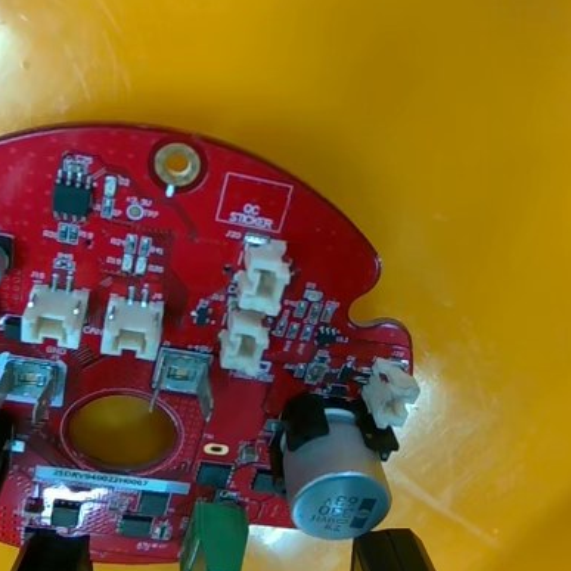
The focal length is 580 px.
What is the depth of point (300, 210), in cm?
8.2
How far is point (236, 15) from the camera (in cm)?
8.5
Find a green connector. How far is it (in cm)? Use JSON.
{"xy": [214, 546], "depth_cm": 10.3}
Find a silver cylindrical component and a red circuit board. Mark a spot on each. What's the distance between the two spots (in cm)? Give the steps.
Silver cylindrical component: pixel (338, 484), depth ≈ 8.7 cm
Red circuit board: pixel (195, 248), depth ≈ 8.4 cm
Gap in the image plane ≈ 4.1 cm
Depth gap = 8.7 − 8.4 = 0.3 cm
Straight-line distance = √(gap in the image plane² + depth gap²) = √(4.1² + 0.3²) = 4.1 cm
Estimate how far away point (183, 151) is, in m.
0.077
